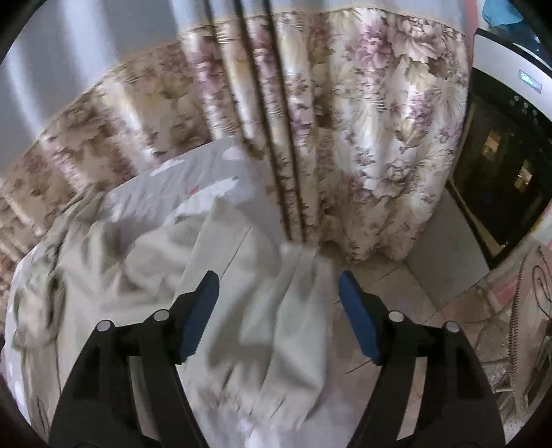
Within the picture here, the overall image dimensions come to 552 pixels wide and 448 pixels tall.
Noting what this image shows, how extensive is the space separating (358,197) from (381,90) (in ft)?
1.071

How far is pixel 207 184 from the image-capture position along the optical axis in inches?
11.96

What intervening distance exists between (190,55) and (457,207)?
805 millimetres

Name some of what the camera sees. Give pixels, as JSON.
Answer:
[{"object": "sleeve", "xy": [293, 327]}]

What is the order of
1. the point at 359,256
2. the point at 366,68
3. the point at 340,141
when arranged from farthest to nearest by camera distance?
the point at 359,256
the point at 340,141
the point at 366,68

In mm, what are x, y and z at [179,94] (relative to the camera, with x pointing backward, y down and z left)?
(-410, -305, 235)

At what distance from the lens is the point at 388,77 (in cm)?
32.8

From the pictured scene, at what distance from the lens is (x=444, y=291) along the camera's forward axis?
644 millimetres

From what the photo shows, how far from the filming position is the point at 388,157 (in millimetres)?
474

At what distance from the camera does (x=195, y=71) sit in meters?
0.307

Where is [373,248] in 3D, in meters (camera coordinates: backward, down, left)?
(-0.803, 0.115, -0.395)

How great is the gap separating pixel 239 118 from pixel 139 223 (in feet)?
0.968

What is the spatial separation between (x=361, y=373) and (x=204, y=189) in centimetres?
81.9

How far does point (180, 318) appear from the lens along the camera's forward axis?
7.4cm

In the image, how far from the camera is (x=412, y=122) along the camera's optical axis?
392 mm

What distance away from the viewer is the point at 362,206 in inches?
24.15

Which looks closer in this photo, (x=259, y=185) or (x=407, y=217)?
(x=259, y=185)

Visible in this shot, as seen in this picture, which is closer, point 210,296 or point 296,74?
point 210,296
